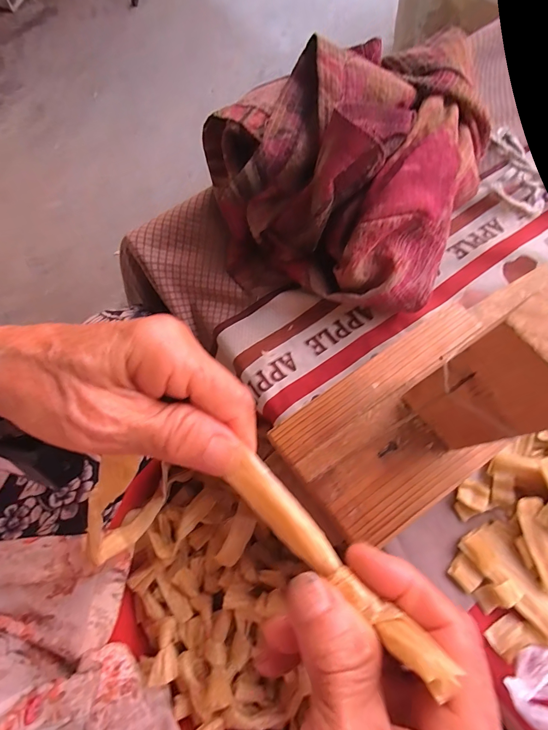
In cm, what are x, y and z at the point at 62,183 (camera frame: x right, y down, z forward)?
(-46.7, -40.1, 80.3)

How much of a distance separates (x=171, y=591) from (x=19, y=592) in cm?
13.3

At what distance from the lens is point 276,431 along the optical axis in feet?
0.715

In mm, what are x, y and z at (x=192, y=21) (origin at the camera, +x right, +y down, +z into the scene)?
(-234, -990, 1048)

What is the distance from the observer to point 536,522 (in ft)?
0.727

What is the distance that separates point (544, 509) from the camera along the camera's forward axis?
22.1 centimetres

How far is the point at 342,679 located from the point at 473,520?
6.50 inches

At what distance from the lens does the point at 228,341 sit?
28.2cm

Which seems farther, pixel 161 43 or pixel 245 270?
pixel 161 43

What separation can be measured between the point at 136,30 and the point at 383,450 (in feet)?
4.303

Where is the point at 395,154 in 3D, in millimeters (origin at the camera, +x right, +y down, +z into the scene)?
(79, -138, 237)

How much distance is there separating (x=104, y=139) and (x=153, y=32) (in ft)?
1.314

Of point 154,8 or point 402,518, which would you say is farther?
point 154,8

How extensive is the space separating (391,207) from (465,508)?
0.657ft

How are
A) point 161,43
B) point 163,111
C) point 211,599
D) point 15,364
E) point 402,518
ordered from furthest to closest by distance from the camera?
point 161,43
point 163,111
point 211,599
point 402,518
point 15,364

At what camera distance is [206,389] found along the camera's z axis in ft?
0.464

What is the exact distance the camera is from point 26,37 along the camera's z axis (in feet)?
3.233

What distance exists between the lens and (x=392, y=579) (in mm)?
132

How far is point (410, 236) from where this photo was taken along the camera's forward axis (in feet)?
0.815

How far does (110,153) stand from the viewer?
2.835 ft

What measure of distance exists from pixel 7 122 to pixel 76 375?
1.144 metres

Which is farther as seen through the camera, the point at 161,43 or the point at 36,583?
the point at 161,43

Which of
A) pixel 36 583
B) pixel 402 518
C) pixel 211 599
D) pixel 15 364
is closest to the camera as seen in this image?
pixel 15 364
